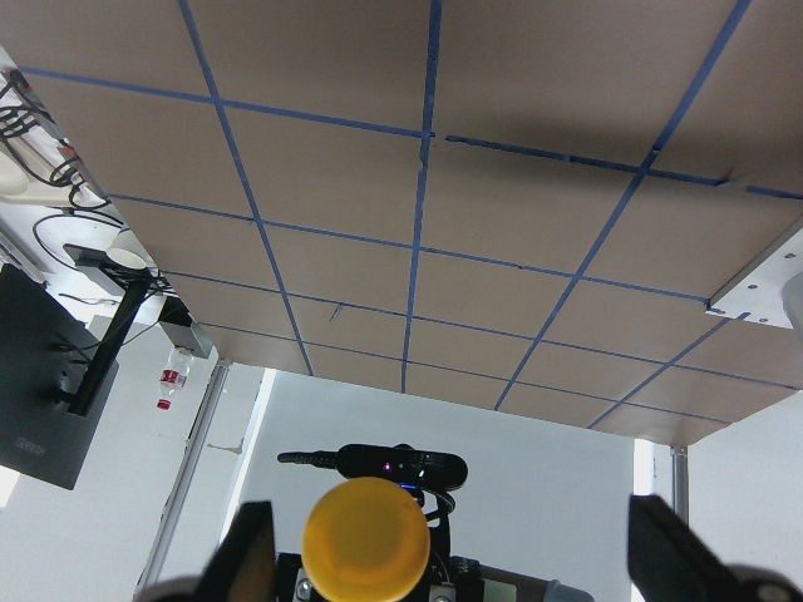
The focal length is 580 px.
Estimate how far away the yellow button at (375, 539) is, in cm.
26.7
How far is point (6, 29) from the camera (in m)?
0.62
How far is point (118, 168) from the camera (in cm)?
82.3
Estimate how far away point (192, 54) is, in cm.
60.6
